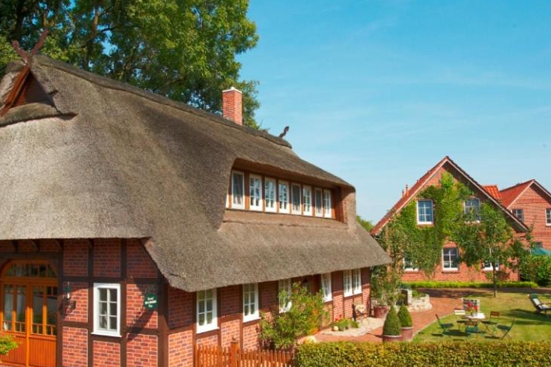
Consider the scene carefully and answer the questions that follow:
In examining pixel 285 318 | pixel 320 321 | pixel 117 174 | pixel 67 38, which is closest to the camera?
pixel 117 174

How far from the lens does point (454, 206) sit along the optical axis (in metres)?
34.6

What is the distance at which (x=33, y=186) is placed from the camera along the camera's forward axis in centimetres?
1215

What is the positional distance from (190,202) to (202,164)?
1513 mm

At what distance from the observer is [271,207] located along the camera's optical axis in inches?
686

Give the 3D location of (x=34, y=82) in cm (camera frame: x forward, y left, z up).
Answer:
(1413, 677, 285)

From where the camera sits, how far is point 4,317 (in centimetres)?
1356

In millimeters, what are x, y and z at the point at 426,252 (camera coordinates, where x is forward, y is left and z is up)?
(33332, -9501, -4392)

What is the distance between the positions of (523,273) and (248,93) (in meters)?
20.9

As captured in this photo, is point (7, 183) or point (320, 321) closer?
point (7, 183)

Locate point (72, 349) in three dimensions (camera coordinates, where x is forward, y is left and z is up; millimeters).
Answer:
(11901, 4798, -3928)

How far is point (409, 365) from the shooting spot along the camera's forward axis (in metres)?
10.2

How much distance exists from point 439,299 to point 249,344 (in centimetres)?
1782

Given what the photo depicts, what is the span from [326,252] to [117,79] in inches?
804

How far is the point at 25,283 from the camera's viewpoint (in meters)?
13.2

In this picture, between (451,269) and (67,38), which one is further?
(451,269)

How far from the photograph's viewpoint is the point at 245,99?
34.3 m

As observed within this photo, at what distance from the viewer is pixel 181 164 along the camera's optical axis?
13728mm

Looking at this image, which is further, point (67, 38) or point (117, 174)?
point (67, 38)

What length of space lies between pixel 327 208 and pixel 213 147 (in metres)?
8.76

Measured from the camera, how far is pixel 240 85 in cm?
3413

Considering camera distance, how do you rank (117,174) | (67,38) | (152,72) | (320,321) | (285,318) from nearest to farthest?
1. (117,174)
2. (285,318)
3. (320,321)
4. (67,38)
5. (152,72)

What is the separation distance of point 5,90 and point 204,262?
8220mm
